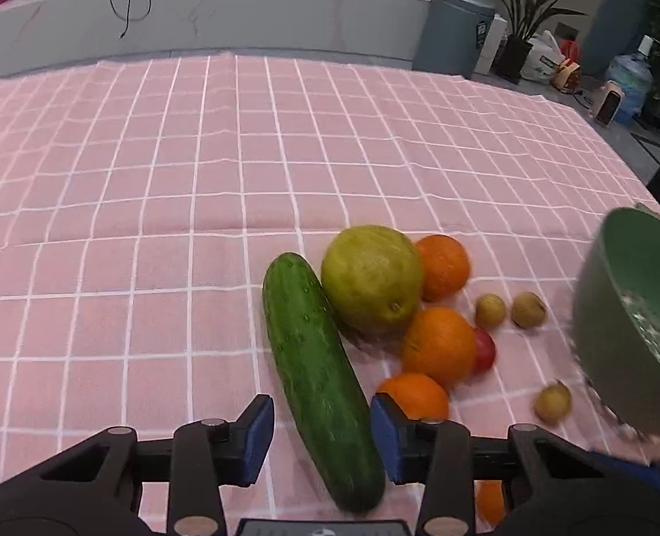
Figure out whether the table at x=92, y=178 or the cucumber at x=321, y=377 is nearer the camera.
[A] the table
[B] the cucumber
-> [B]
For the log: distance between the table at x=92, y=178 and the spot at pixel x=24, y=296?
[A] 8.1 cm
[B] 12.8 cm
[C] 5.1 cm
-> [B]
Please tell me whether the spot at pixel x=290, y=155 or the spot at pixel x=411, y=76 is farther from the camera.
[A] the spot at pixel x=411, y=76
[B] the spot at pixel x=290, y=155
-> [A]
